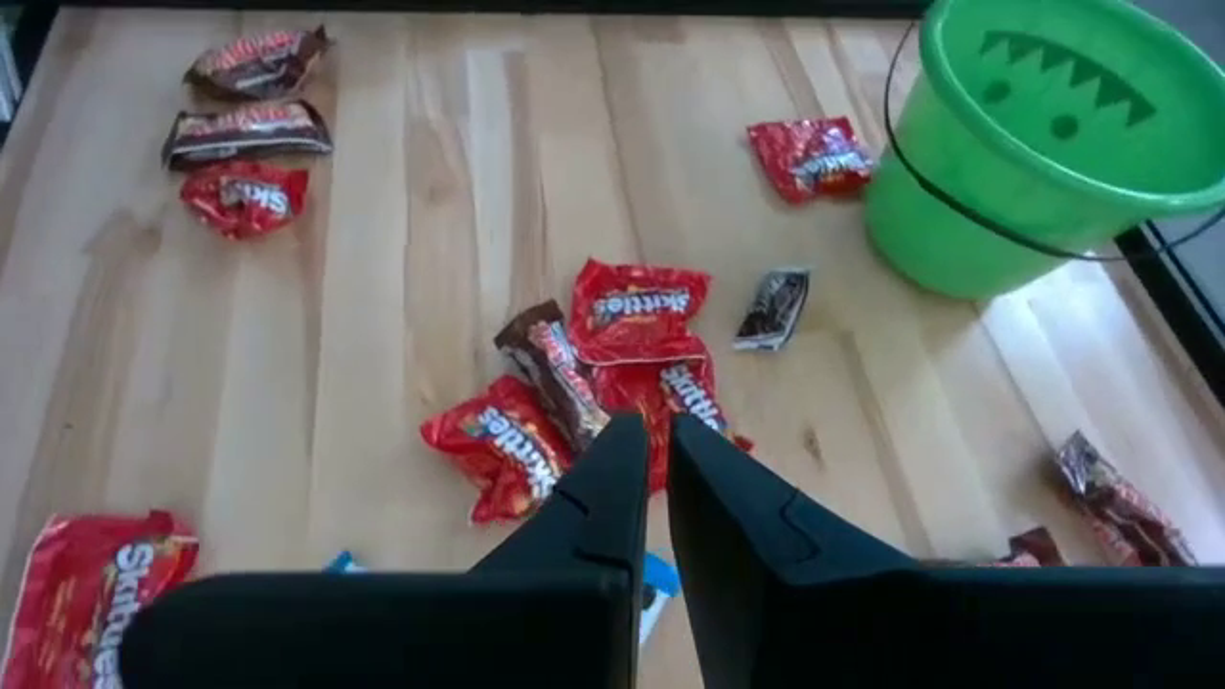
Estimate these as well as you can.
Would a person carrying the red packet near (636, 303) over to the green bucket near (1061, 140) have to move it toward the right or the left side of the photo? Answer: right
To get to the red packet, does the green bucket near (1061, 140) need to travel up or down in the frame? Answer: down
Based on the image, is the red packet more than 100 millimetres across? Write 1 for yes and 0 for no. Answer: 0
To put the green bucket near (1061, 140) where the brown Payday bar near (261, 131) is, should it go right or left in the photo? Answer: left
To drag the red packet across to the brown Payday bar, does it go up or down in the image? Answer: up
